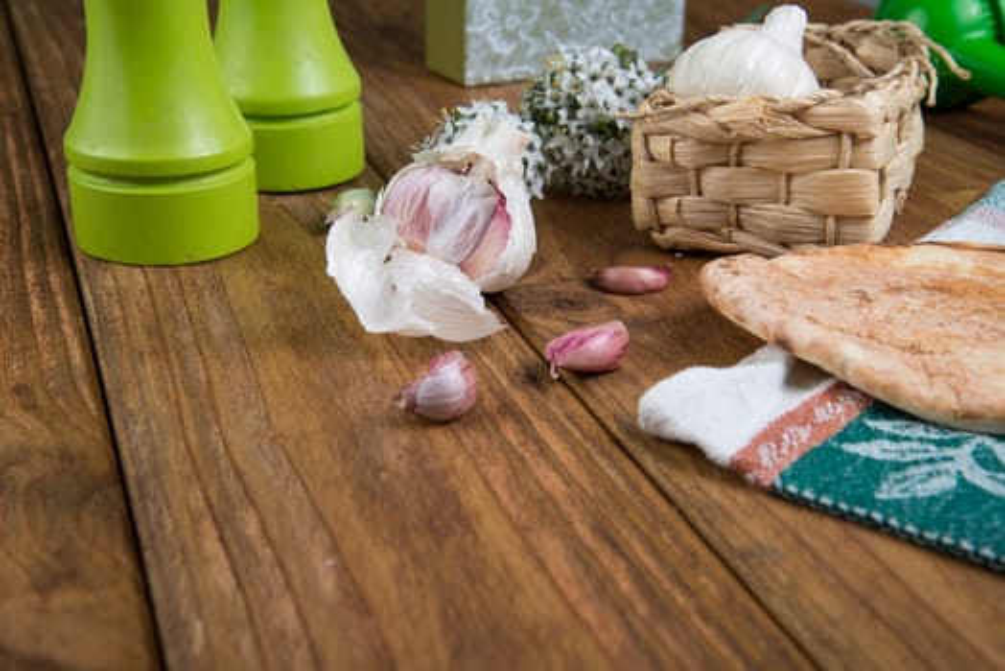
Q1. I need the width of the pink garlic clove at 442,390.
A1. 0.020 metres

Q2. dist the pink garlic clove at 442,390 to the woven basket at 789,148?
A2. 0.179 metres

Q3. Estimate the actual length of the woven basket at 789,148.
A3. 0.134 metres

